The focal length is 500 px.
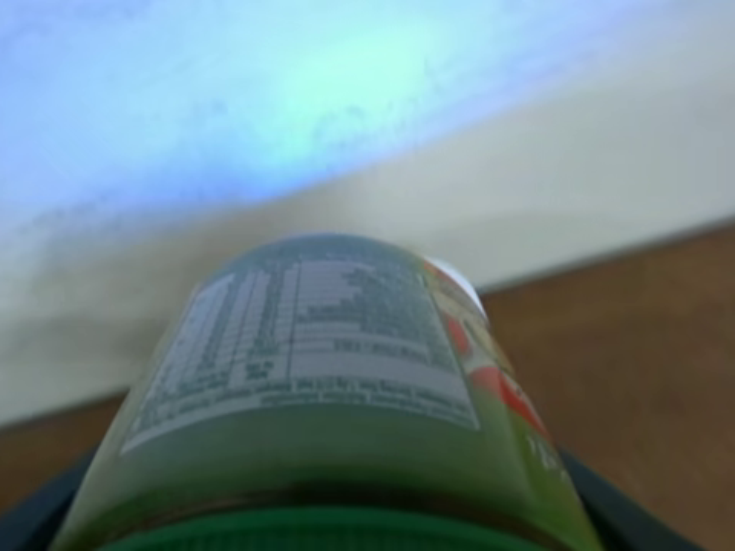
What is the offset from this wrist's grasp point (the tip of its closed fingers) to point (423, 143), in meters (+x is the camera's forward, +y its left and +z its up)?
(0.088, -0.029, 0.083)

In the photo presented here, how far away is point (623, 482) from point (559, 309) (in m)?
0.08

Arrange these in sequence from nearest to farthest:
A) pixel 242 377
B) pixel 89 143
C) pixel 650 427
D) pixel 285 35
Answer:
pixel 242 377, pixel 285 35, pixel 89 143, pixel 650 427

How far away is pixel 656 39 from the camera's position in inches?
6.31

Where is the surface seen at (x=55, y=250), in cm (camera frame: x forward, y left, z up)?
(20.5, 13.6, 1.1)

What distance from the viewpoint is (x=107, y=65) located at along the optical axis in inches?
5.51

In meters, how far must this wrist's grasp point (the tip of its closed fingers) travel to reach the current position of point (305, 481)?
0.04

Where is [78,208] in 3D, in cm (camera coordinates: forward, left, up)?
(18.6, 11.4, 2.6)

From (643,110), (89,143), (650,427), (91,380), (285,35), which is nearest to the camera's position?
(285,35)

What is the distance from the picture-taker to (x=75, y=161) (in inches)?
6.58

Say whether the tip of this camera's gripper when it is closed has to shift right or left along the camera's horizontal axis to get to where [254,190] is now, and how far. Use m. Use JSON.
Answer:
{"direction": "left", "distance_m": 0.035}

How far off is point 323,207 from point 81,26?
104mm

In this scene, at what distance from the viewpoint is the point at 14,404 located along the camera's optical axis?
33.7cm

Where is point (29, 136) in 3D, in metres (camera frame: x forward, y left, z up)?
(0.156, 0.114, 0.047)

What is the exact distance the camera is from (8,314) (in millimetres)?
242

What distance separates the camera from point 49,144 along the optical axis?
159 millimetres

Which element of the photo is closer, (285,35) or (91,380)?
(285,35)

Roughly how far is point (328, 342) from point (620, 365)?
0.20 metres

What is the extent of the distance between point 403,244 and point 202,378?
17.4 cm

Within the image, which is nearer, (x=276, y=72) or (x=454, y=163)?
(x=276, y=72)

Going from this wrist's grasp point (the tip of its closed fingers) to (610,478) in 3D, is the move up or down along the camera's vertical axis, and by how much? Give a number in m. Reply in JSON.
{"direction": "down", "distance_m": 0.047}

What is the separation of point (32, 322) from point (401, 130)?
0.718 feet

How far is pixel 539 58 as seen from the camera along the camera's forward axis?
0.16 metres

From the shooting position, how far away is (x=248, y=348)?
0.220 feet

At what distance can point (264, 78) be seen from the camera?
0.15 meters

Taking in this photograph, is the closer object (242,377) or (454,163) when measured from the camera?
(242,377)

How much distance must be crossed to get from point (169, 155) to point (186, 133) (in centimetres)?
1.2
